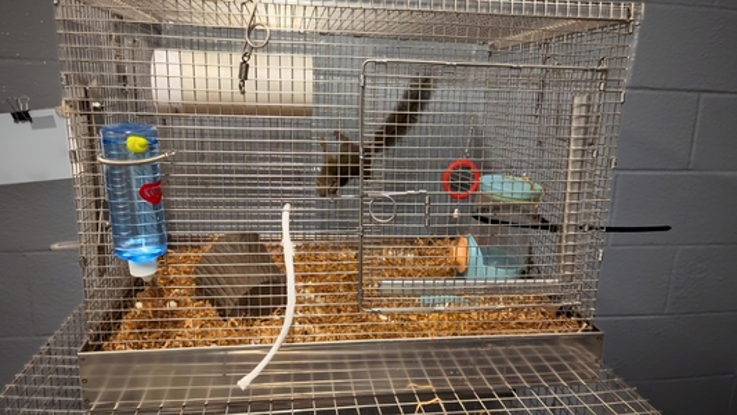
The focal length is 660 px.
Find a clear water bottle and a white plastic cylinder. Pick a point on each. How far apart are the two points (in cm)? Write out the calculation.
Clear water bottle: pixel (134, 195), depth ~ 73.9 cm
White plastic cylinder: pixel (221, 83), depth ~ 81.0 cm
Difference in the image plane ~ 16.2 cm
Depth difference = 81.0 - 73.9 = 7.1 cm
Distance = sqrt(difference in the image plane**2 + depth difference**2) = sqrt(16.2**2 + 7.1**2) = 17.7 cm
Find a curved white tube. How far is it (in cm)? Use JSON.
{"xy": [288, 300], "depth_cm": 74.2}
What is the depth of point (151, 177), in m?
0.74
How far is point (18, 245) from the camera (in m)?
1.06
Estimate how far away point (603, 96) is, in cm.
82.3
